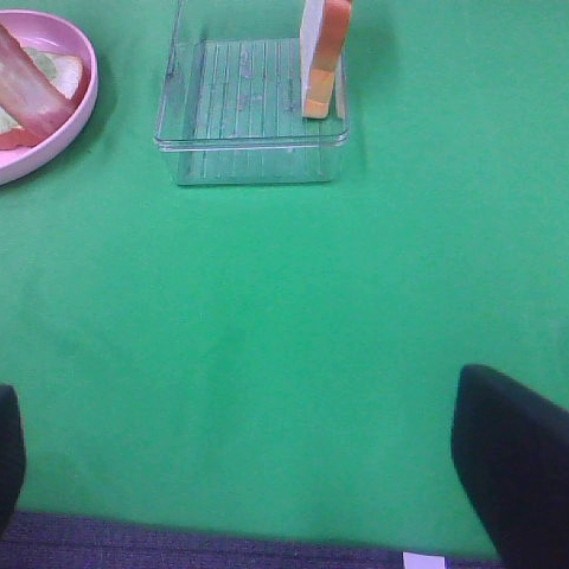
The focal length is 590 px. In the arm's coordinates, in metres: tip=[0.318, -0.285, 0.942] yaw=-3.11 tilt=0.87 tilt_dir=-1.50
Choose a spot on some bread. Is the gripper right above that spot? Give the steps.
Bread: at (325, 24)
Where the gripper would land: (236, 522)
Offset right in the picture ≈ 0.062 m
Offset up in the picture ≈ 0.295 m
Picture right, in the arm's axes = (cos(yaw), sin(yaw)) = (cos(-3.11), sin(-3.11)) = (-1.000, -0.032)
Picture up, in the arm's axes = (-sin(yaw), cos(yaw)) = (0.032, -1.000)
Move = offset right × picture right + offset up × picture up = 0.062 × (-1.000, -0.032) + 0.295 × (0.032, -1.000) = (-0.053, -0.297) m
Target = tip + move = (0.318, -0.285) + (-0.053, -0.297) = (0.265, -0.582) m
Length of the move = √((-0.053)² + (-0.297)²) = 0.302 m
Lined up (within 0.02 m)? 0.302 ≥ 0.02, so no
